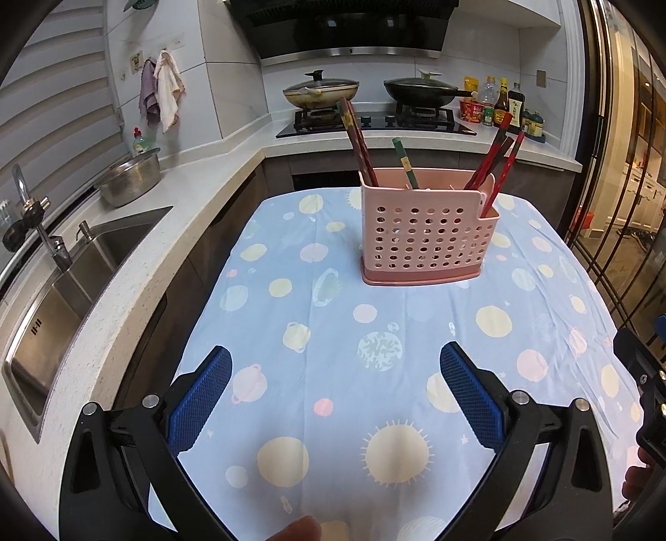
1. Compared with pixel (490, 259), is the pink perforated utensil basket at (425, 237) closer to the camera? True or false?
True.
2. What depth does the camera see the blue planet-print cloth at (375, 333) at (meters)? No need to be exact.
About 0.29 meters.
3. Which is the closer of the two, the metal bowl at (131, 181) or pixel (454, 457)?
Pixel (454, 457).
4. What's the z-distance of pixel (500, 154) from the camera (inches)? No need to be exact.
About 8 inches.
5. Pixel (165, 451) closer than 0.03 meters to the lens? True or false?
False.
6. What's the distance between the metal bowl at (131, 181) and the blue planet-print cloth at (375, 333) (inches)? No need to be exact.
About 32 inches.
